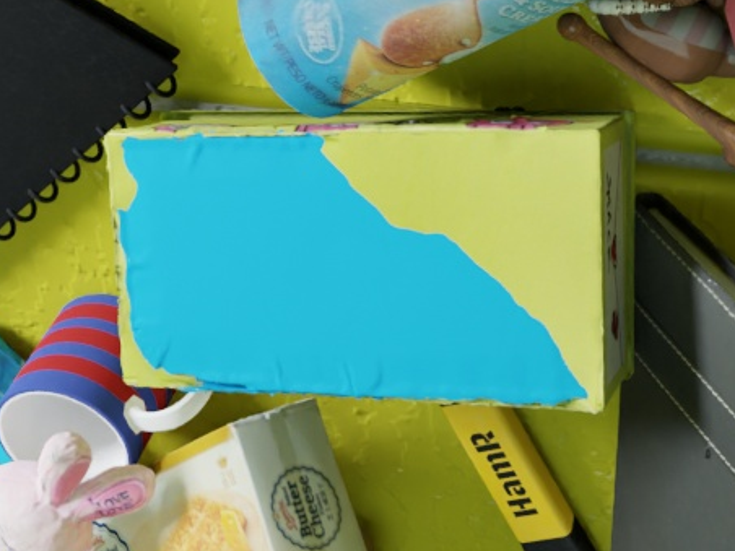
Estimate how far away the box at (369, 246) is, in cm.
64.5
